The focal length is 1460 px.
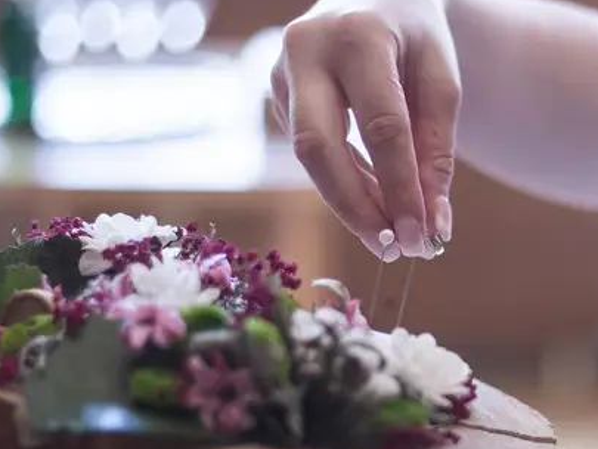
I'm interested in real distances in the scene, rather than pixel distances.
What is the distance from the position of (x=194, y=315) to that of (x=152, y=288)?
43 millimetres

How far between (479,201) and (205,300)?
280 cm

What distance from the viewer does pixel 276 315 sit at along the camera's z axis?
0.73 m

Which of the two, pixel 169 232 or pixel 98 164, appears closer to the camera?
pixel 169 232

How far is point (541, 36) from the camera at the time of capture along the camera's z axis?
3.90 ft

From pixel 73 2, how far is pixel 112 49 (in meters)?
0.13

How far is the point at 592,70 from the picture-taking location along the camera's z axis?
1.22 m

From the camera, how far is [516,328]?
358 cm

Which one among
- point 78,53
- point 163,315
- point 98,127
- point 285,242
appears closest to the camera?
point 163,315

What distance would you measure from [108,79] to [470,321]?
1.11m

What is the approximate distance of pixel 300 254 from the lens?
2.09 m

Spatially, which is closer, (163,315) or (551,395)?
(163,315)

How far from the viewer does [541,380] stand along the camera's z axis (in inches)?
137

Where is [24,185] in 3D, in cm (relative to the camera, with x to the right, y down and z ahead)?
(-37, -5, 197)

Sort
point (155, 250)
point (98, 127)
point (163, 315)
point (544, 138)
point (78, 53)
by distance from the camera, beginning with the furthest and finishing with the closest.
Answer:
point (78, 53) > point (98, 127) > point (544, 138) > point (155, 250) > point (163, 315)

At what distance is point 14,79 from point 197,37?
776 mm

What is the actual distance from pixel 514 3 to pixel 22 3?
173 cm

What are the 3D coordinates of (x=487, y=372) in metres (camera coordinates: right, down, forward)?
(0.46, 0.36, 3.50)

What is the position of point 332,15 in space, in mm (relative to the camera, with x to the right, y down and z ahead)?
(21, -126, 887)

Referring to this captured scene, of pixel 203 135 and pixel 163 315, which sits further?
pixel 203 135

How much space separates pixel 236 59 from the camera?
3.27 metres

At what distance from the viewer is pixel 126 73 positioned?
3116 mm

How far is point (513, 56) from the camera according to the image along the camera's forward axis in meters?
1.16
